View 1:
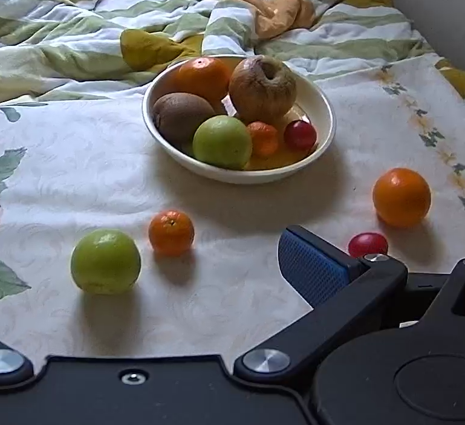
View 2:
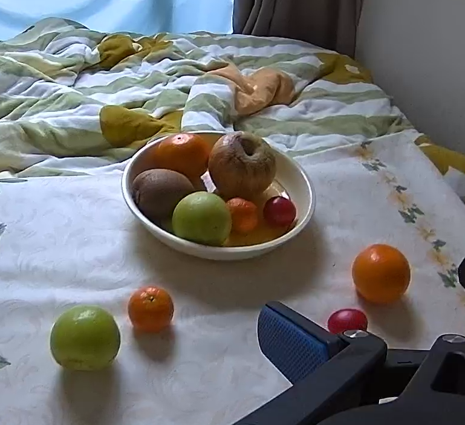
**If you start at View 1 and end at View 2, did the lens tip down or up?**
Up

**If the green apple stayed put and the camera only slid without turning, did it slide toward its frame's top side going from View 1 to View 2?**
Yes

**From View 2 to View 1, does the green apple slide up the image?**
Yes

